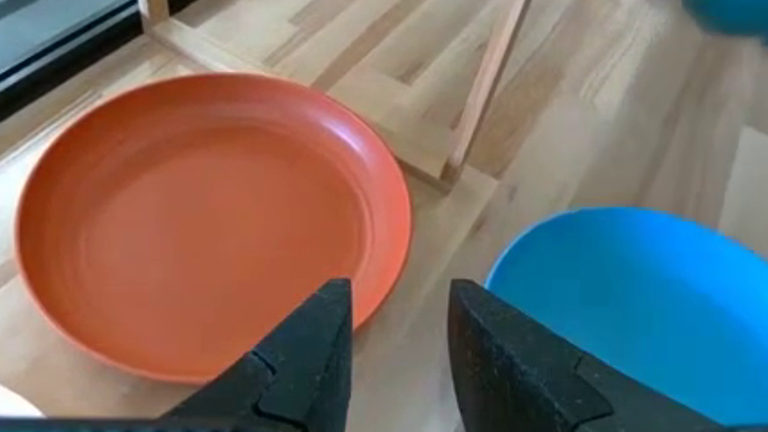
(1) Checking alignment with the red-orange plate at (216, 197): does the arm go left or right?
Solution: left
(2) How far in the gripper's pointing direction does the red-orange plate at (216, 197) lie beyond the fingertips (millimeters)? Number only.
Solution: 219
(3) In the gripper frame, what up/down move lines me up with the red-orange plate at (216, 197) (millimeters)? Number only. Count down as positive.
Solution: 54
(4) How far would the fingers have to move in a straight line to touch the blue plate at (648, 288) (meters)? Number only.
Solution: 0.269
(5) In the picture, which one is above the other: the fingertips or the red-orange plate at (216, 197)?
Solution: the red-orange plate at (216, 197)
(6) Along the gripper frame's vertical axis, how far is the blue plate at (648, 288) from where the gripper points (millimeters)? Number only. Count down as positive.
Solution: 100
